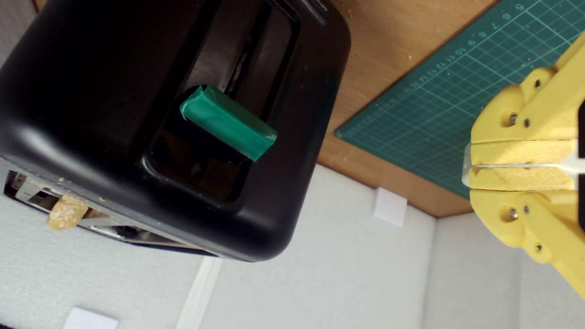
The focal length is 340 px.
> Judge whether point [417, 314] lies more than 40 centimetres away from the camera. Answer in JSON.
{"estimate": true}
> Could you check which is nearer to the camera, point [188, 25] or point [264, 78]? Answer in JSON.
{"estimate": "point [188, 25]"}
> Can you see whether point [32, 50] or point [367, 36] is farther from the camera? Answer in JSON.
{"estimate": "point [367, 36]"}
